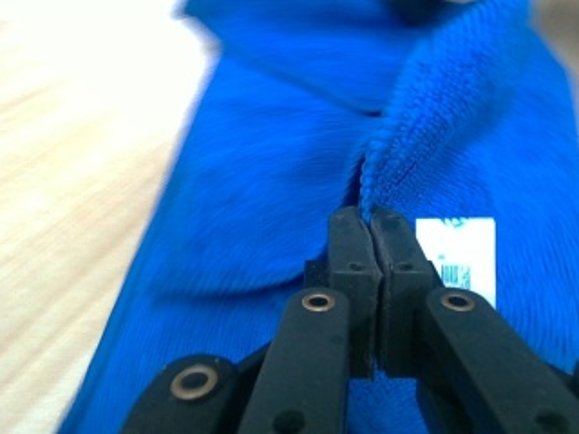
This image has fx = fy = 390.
Where along the depth axis is point 44,109, counting from the camera? Measure in inches. A rough figure will do. Just the number.
7

Which is farther away in this picture, point 120,405 or point 411,299?
point 120,405

Find the distance between point 167,122 and the camera. Measure in inches. A rough figure will do. Just the number.
7

